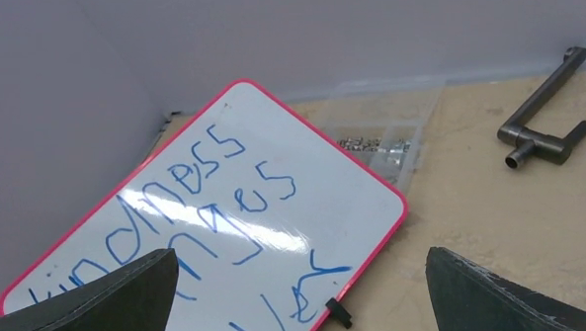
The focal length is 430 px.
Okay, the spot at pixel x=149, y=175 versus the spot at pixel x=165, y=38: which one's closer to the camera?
spot at pixel x=149, y=175
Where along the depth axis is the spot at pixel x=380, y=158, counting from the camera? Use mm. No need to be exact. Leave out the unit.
634
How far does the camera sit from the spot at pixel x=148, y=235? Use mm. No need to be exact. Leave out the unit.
517
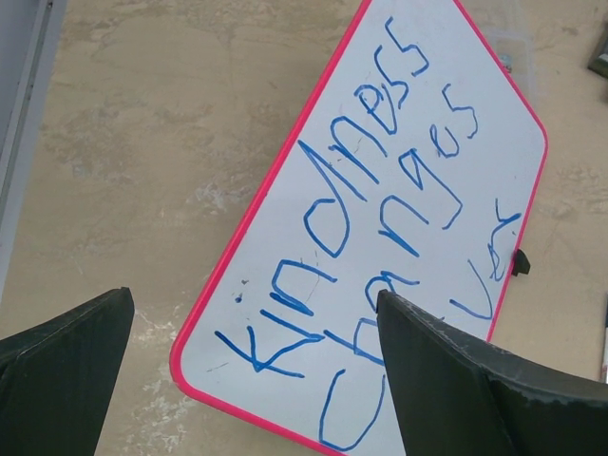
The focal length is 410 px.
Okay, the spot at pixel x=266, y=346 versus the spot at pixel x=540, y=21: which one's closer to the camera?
spot at pixel x=266, y=346
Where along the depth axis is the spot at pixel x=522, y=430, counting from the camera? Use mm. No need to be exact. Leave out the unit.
65
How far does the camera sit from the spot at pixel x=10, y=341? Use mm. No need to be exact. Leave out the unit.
88
